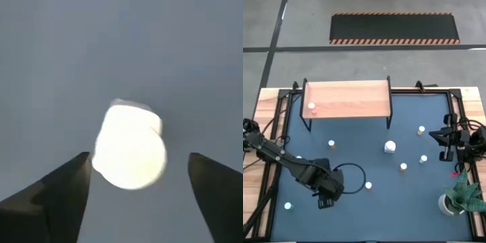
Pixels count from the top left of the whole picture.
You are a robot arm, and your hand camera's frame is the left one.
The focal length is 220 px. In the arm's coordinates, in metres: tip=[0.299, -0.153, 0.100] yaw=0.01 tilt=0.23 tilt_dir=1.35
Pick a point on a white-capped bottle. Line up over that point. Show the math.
White-capped bottle: at (130, 145)
Where the gripper would land: (138, 155)
Gap right in the picture ≈ -0.004 m
Gap up in the picture ≈ 0.006 m
Picture right, in the arm's axes = (cos(yaw), sin(yaw)) = (cos(0.01), sin(0.01)) = (1.000, 0.010)
Picture up, in the arm's axes = (-sin(yaw), cos(yaw)) = (-0.010, 1.000)
Move = gap right × picture right + gap up × picture up = -0.004 × (1.000, 0.010) + 0.006 × (-0.010, 1.000) = (-0.004, 0.006) m
Target = tip + move = (0.299, -0.153) + (-0.004, 0.006) = (0.295, -0.147) m
Distance to move = √((-0.004)² + 0.006²) = 0.007 m
Already lined up (within 0.02 m)? 0.007 < 0.02, so yes
